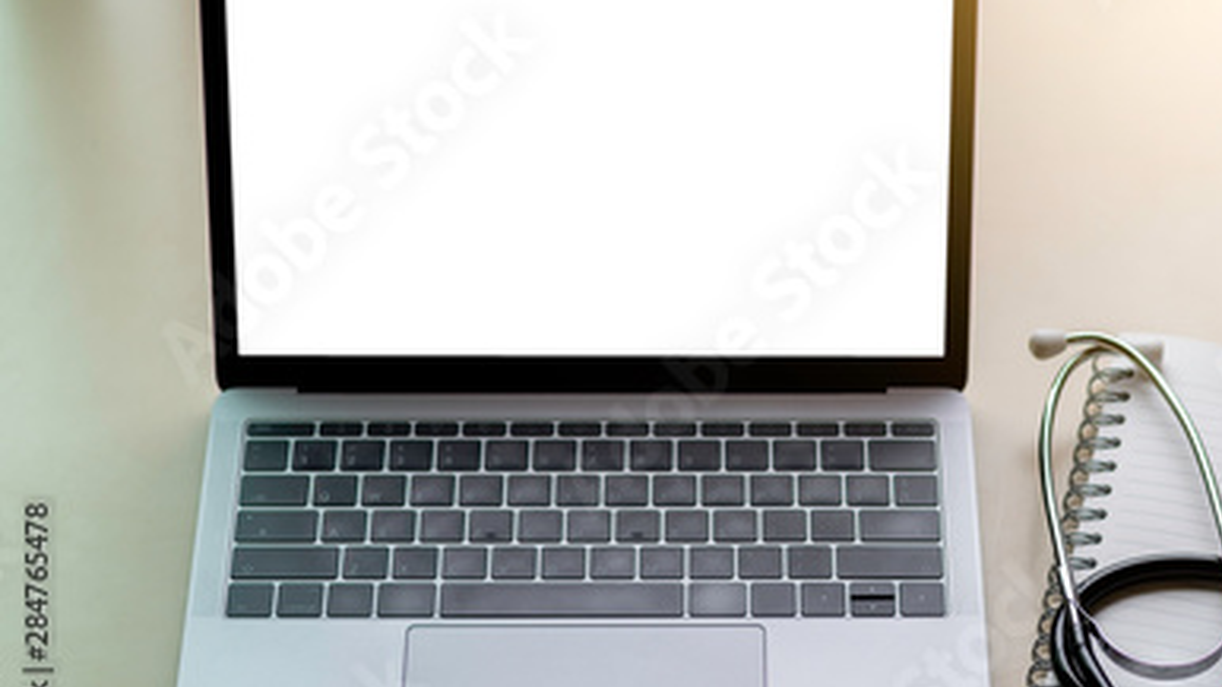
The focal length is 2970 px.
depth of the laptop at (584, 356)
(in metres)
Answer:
Depth: 1.178 metres.
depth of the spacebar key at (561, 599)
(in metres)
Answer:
Depth: 1.129 metres.
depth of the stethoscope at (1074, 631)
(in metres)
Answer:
Depth: 1.106 metres.
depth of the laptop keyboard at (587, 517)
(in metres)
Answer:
Depth: 1.151 metres.
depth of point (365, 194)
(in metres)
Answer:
Depth: 1.171 metres.
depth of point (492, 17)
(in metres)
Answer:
Depth: 1.166 metres.
